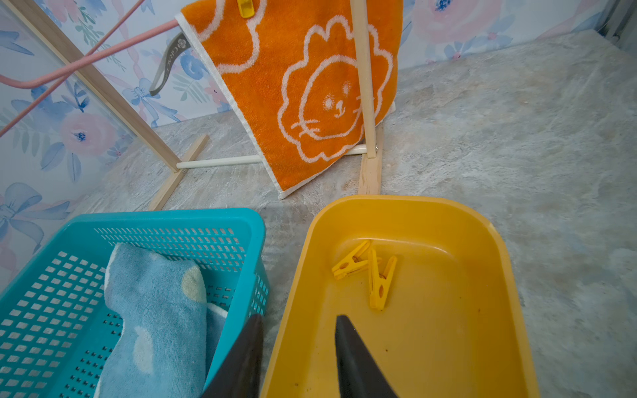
What is the distance between the camera and point 493,187? -> Roughly 26.5 centimeters.
What is the distance between the camera and the yellow tub at 482,275? -> Roughly 19.3 centimeters.
What is the distance between the camera and point 240,65? -> Roughly 21.8 centimeters.
What is the distance between the camera and point 372,26? -> Roughly 25.1 centimeters.
What is the distance between the camera and point 333,65? -> Roughly 26.7 centimeters.
